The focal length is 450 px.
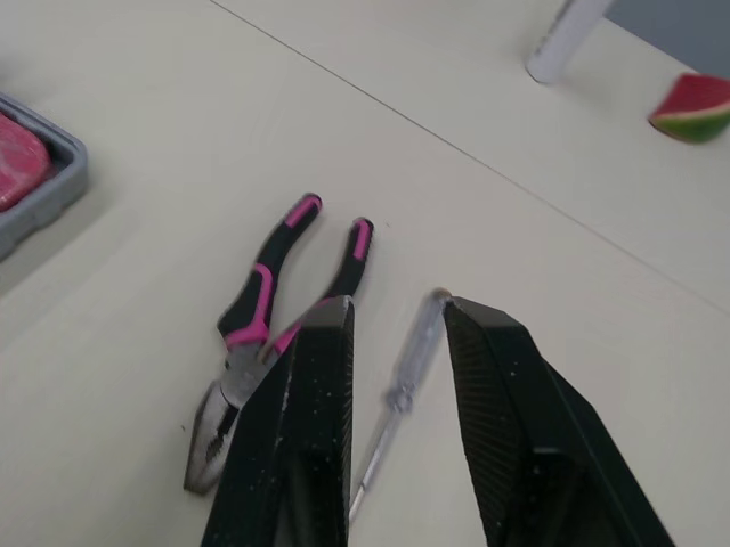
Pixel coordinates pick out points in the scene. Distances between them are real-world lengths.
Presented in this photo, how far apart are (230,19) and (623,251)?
340 mm

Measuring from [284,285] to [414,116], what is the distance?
7.20 inches

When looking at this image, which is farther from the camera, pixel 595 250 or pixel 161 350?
pixel 595 250

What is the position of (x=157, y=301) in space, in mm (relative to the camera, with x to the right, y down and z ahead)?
(-96, 11, 207)

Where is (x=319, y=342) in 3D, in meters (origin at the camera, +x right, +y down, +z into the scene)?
(-0.007, 0.011, 0.075)

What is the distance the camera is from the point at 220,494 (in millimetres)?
56

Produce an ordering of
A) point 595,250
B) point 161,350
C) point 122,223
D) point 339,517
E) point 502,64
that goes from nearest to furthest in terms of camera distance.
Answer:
point 339,517 < point 161,350 < point 122,223 < point 595,250 < point 502,64

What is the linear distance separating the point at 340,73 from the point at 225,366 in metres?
0.243

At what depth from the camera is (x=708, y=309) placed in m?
0.318

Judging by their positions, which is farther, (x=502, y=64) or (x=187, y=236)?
(x=502, y=64)

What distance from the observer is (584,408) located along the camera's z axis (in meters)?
0.064

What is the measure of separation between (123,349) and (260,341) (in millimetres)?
59

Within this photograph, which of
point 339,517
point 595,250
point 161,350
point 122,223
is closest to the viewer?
point 339,517

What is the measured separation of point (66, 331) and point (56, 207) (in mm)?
63

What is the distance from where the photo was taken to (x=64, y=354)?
18.5 cm

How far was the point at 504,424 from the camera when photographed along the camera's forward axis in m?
0.063

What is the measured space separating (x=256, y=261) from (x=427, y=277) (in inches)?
3.83

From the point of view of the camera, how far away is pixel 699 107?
1.373 feet

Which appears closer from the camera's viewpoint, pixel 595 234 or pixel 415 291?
pixel 415 291

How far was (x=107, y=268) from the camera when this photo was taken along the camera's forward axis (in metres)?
0.207

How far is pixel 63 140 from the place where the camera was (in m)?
0.212

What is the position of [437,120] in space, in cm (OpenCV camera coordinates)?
(5.6, -12.1, 34.2)

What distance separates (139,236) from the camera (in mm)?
219
